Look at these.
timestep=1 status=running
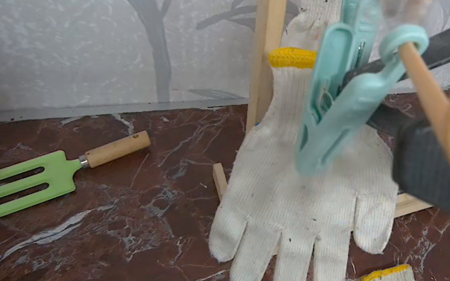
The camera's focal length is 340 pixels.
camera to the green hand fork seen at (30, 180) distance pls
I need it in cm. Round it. 53 centimeters.
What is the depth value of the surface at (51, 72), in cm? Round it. 60 centimeters or so.
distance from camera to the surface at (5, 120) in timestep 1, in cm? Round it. Maybe 62 centimeters.
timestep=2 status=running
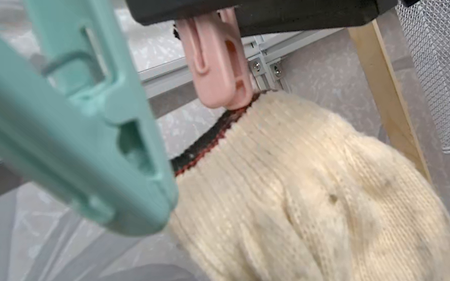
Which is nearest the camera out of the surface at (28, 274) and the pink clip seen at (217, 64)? The pink clip seen at (217, 64) is closest.
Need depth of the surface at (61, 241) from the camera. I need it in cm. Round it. 39 centimeters.
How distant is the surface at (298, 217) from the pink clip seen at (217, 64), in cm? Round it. 6 centimeters or so.
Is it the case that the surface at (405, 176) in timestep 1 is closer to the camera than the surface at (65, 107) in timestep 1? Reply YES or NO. YES.
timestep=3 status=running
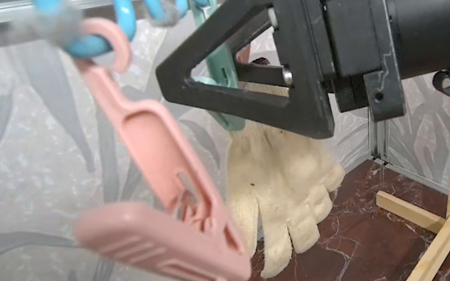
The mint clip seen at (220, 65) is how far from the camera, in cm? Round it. 17 centimeters from the camera.
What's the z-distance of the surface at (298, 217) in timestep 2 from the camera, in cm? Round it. Depth: 9 centimeters.
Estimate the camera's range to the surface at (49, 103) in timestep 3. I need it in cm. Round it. 42 centimeters or so.
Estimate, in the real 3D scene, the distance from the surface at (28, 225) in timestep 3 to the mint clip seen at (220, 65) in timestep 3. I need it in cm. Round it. It's about 36 centimeters.
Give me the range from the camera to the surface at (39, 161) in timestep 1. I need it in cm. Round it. About 55 centimeters.
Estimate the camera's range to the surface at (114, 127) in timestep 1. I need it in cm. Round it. Maybe 60 centimeters.
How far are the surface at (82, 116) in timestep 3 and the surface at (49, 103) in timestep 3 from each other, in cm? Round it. Close to 3 centimeters.
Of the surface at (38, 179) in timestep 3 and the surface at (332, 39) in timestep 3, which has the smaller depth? Should be the surface at (332, 39) in timestep 3.
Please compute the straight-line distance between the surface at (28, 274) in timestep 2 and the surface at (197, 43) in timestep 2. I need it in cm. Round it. I'd say 32 centimeters.
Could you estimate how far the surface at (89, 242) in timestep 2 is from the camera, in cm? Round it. Around 40 centimeters.
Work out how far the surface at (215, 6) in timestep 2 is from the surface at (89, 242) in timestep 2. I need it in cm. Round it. My estimate is 34 centimeters.
